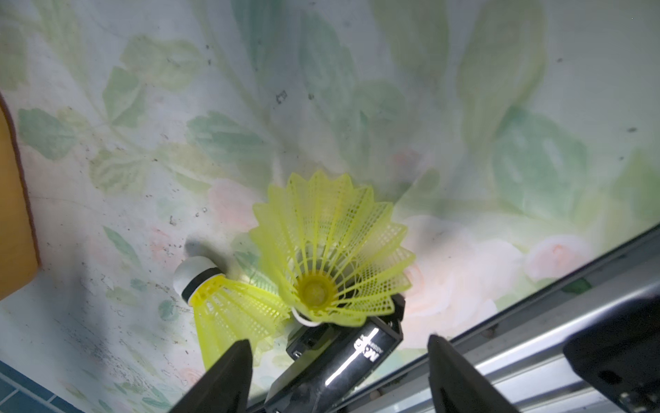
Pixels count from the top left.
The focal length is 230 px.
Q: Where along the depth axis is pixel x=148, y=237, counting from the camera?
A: 17.6 cm, roughly.
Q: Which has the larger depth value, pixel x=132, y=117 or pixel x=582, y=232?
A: Probably pixel x=132, y=117.
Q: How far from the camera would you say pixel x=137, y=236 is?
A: Roughly 17.9 cm.
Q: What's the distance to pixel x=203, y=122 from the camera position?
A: Its depth is about 12.4 cm.
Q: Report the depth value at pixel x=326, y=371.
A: Close to 12.4 cm.
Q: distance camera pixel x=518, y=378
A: Looks like 13.9 cm.
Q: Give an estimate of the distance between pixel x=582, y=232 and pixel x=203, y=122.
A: Roughly 18.4 cm in a straight line.
